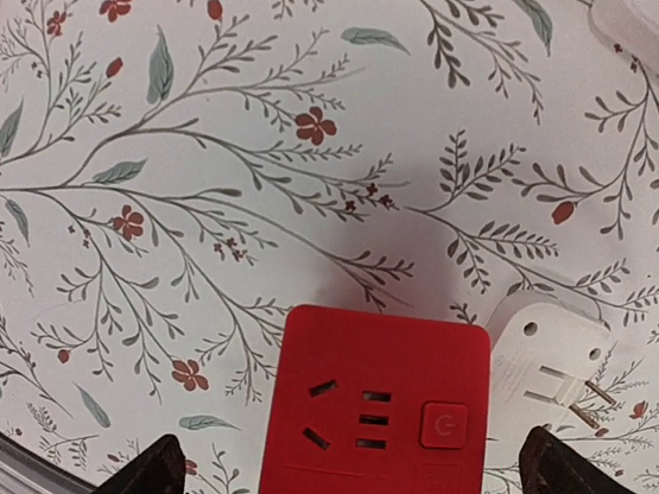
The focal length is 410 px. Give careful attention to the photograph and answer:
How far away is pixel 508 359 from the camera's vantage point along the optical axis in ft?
0.47

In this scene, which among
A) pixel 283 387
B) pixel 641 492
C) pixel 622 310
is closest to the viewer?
pixel 283 387

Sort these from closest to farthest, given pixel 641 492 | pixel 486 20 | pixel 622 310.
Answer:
1. pixel 486 20
2. pixel 622 310
3. pixel 641 492

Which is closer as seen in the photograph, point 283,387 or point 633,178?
point 283,387

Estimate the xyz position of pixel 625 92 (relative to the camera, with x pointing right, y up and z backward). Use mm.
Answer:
(120, 64, -126)

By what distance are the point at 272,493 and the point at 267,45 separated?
0.478ft

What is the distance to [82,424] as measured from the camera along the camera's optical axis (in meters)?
0.19

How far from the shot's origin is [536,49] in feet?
0.42

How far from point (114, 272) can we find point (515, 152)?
0.17m

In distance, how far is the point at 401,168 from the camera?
14.4cm

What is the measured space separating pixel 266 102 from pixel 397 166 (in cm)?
5.3

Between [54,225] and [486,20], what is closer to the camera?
[486,20]

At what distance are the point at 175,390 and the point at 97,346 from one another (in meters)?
0.05

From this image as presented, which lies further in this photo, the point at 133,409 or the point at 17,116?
the point at 133,409

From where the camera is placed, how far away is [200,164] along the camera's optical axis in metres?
0.15

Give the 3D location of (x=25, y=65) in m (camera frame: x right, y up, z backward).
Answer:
(-0.147, 0.087, -0.144)

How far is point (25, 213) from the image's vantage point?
16.2cm

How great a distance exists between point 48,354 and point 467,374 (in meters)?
0.21

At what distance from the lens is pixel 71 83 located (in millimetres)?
145

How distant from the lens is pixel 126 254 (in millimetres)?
162

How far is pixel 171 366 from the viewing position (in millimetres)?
173

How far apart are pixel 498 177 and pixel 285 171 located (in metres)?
0.08

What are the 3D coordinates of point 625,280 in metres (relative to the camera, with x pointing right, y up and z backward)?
(0.130, -0.015, -0.145)
